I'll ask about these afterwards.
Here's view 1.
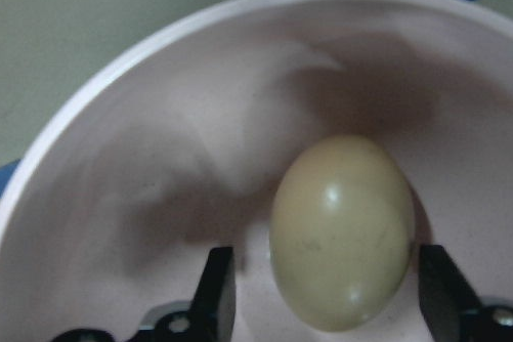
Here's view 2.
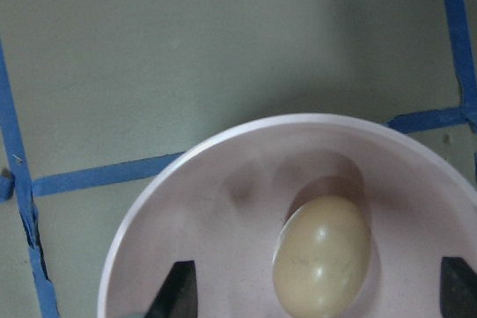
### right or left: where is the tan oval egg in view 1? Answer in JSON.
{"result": "right"}

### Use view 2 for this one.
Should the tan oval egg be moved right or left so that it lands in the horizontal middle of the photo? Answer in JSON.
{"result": "left"}

